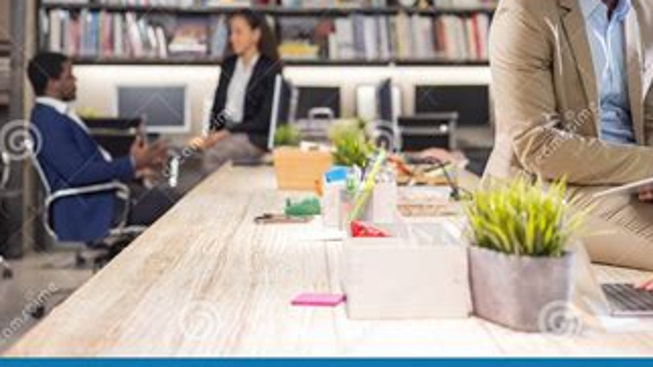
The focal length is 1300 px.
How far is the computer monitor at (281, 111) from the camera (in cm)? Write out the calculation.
Opposite edges: (280, 72), (271, 149)
Actual size ≈ 39.3 cm
Size in pixels = sqrt((280 - 271)^2 + (149 - 72)^2) = 78 px
Distance from the camera = focal length * actual size / size in pixels = 1300 * 39.3 / 78 = 655.0 cm
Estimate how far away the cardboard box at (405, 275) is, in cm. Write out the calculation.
Opposite edges: (340, 270), (468, 270)
Actual size ≈ 17.8 cm
Size in pixels = 468 - 340 = 128 px
Distance from the camera = focal length * actual size / size in pixels = 1300 * 17.8 / 128 = 180.8 cm
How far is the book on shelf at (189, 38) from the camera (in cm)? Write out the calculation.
Opposite edges: (168, 39), (210, 39)
Actual size ≈ 30.3 cm
Size in pixels = 210 - 168 = 42 px
Distance from the camera = focal length * actual size / size in pixels = 1300 * 30.3 / 42 = 937.9 cm
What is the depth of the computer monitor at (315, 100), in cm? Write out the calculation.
Opposite edges: (295, 102), (341, 102)
Actual size ≈ 33.0 cm
Size in pixels = 341 - 295 = 46 px
Distance from the camera = focal length * actual size / size in pixels = 1300 * 33.0 / 46 = 932.6 cm
